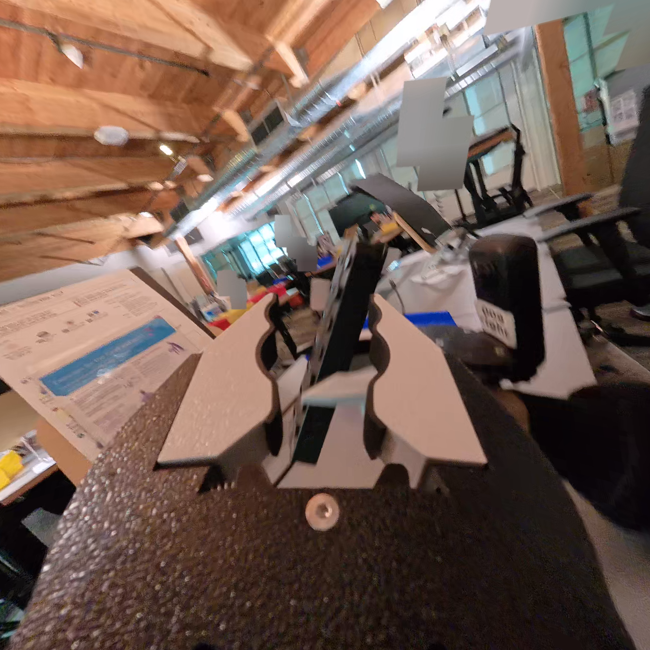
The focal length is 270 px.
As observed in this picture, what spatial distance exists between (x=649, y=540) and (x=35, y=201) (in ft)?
21.192

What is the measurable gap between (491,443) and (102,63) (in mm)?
4226

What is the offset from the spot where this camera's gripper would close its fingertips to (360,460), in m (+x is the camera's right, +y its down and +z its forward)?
(0.058, 0.236, 0.292)

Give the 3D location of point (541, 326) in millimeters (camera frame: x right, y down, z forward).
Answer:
(158, 1, 199)

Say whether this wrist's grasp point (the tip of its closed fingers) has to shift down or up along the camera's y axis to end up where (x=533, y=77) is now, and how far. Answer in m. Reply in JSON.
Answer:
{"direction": "up", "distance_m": 4.318}

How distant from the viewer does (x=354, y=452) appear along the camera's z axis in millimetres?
469

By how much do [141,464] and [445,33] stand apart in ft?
20.095

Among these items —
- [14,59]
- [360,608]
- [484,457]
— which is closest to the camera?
[360,608]

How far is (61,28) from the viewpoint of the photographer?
2.197 metres

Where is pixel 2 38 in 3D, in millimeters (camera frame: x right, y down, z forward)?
(-2481, -2202, 2096)

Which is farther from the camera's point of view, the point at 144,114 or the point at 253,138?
the point at 253,138

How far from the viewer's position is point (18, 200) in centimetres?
395.1

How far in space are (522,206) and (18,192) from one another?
5.634m

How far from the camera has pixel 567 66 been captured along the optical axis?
8.652 feet

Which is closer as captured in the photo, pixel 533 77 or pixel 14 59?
pixel 14 59

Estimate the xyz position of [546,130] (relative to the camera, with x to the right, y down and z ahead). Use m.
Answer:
(3.936, -3.454, 4.852)

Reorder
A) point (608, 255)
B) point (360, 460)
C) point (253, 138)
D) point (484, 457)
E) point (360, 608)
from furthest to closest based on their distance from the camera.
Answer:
1. point (253, 138)
2. point (608, 255)
3. point (360, 460)
4. point (484, 457)
5. point (360, 608)

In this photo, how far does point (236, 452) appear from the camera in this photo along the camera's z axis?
65 mm

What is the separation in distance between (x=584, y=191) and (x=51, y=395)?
4580 millimetres

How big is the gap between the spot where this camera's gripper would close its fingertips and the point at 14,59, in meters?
3.977

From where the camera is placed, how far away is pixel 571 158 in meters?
2.939

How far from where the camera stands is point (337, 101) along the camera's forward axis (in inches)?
135.86

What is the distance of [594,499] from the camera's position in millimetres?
230

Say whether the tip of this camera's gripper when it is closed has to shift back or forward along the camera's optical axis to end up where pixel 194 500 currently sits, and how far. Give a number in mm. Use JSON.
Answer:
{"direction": "back", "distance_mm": 98}

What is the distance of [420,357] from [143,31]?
3.388 m

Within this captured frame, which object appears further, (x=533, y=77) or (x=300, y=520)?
(x=533, y=77)

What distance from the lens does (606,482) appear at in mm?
218
